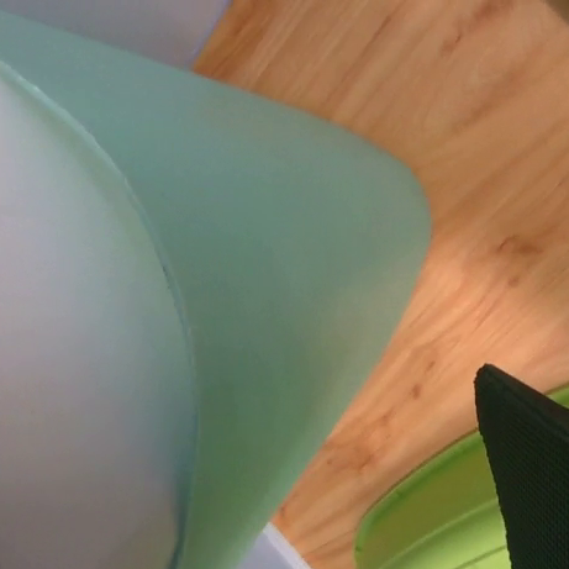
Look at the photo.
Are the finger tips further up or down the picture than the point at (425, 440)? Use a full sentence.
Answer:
In the picture, the finger tips appear further up.
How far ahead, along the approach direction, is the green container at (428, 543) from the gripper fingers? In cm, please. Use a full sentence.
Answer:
The remaining forward travel before the fingers are even with the green container at (428, 543) is 0.6 centimetres.
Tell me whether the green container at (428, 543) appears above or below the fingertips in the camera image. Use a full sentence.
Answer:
In the camera image, the green container at (428, 543) is below the fingertips.
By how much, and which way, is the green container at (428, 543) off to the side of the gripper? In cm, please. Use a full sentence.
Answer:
For the fingers to line up with the green container at (428, 543), the hand should shift 5.5 centimetres right.
